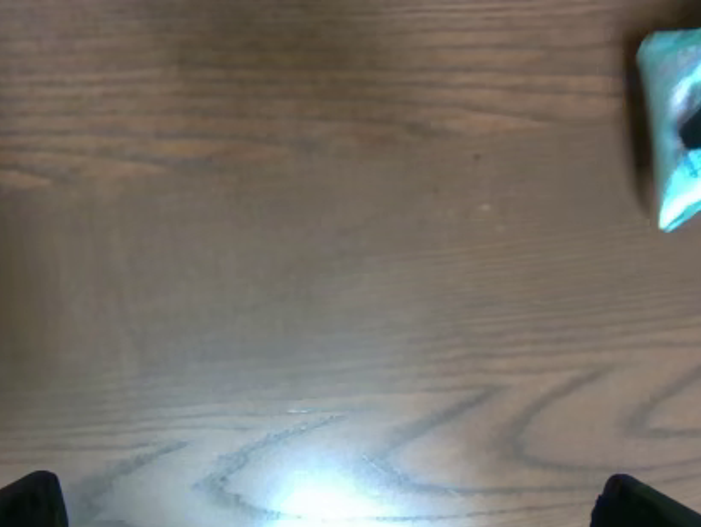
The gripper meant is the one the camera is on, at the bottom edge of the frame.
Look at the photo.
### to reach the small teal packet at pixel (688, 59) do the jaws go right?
yep

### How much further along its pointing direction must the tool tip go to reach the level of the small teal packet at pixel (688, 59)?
31.6 cm

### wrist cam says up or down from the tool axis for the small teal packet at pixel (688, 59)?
up

